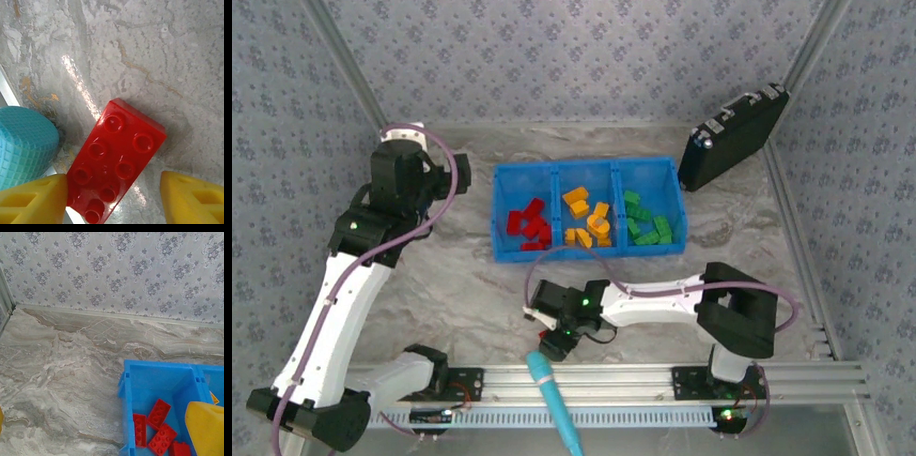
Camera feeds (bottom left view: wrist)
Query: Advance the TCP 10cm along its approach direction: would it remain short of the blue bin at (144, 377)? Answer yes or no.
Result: Yes.
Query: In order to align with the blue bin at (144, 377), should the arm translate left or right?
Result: right
